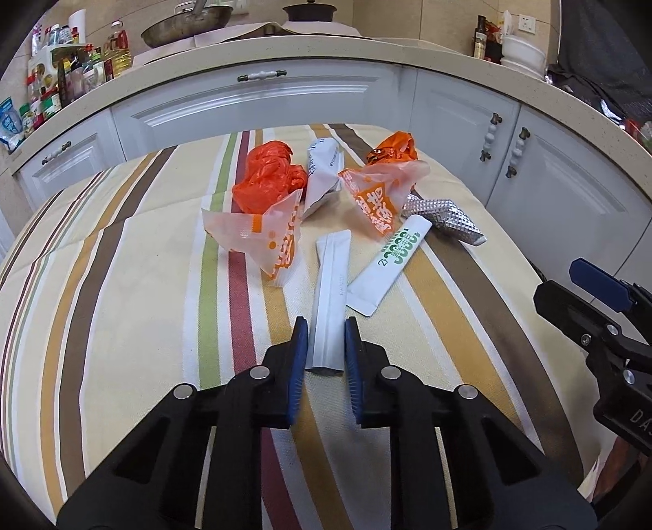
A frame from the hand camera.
(1) What's the depth of the silver foil wrapper at <444, 214> in this frame? Roughly is fine.
Solution: ~7 inches
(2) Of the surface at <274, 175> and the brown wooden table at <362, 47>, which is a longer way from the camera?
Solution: This image doesn't seem to have a brown wooden table in it.
(3) Where in the image can you see a long plain white sachet?
Solution: <330, 298>
(4) Is the striped tablecloth at <122, 285> further away from the camera than the surface at <351, 335>?
Solution: yes
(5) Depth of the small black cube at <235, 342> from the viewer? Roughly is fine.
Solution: I can't see the small black cube here.
(6) Is the surface at <254, 354> further away from the camera than the surface at <286, 188>?
Solution: no
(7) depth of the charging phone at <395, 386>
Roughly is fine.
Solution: I can't tell, because I don't see any charging phone.
